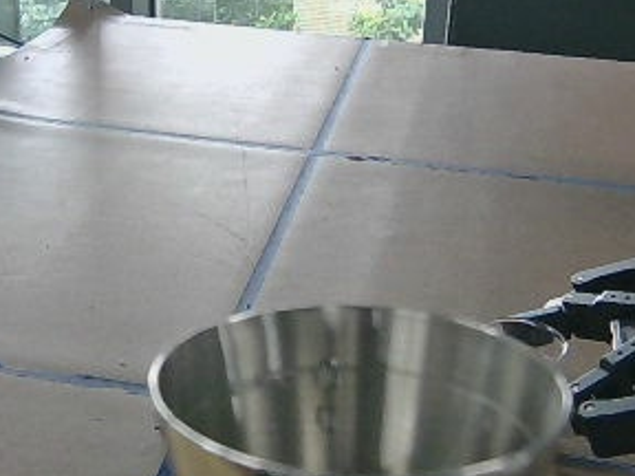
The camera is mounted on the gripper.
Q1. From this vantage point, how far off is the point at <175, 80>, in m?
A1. 1.136 m

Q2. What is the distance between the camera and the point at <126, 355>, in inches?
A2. 25.7 in

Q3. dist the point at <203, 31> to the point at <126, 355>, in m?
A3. 0.743 m

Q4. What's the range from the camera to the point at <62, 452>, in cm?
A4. 56.7 cm

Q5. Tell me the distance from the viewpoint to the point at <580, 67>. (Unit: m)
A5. 1.264 m

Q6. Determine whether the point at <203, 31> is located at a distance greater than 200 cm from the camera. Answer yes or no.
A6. No

